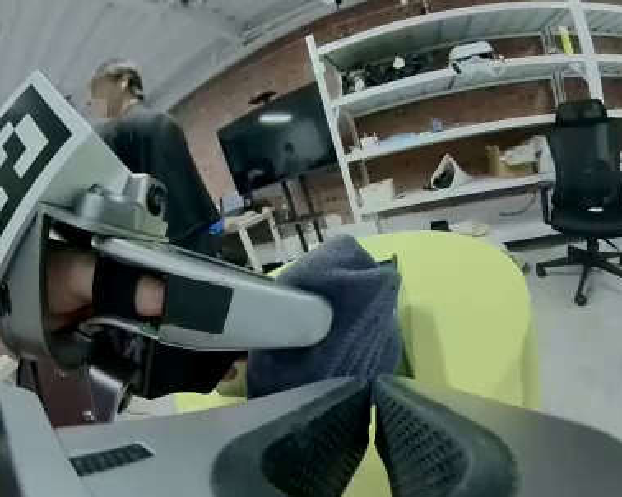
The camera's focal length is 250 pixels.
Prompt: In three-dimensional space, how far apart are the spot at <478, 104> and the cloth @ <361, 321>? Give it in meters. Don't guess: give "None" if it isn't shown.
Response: 2.66 m

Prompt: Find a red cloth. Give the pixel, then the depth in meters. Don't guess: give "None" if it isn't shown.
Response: None

